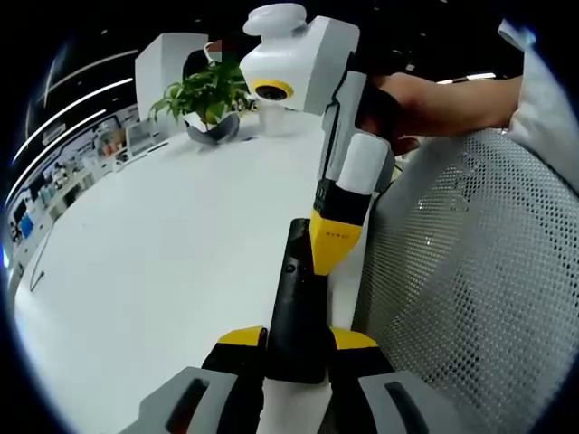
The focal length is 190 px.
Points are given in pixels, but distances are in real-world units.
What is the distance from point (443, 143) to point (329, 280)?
0.533 feet

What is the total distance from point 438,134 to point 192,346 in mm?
235

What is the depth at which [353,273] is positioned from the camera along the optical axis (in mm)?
163

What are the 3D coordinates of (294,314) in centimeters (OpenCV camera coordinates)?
(-0.3, 5.5, 12.2)

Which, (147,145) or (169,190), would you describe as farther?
(147,145)

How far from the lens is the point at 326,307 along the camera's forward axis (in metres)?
0.130

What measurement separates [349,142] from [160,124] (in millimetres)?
3185

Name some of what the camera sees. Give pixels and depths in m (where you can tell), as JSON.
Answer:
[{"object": "white box", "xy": [167, 63]}, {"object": "long black remote", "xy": [294, 303], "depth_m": 0.127}, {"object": "potted plant", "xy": [210, 95], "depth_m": 0.434}]

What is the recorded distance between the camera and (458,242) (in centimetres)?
9.2

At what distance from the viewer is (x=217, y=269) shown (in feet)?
0.549

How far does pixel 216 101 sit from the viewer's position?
18.03 inches

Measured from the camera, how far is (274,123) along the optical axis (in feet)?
1.640

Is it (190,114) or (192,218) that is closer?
(192,218)

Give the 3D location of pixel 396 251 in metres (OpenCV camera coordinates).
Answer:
(0.085, 0.016, 0.153)

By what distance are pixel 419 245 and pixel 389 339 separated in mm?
75

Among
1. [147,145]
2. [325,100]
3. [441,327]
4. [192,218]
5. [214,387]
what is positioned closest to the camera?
[214,387]

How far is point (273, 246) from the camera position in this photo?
0.624 feet

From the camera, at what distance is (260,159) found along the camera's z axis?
0.381 meters
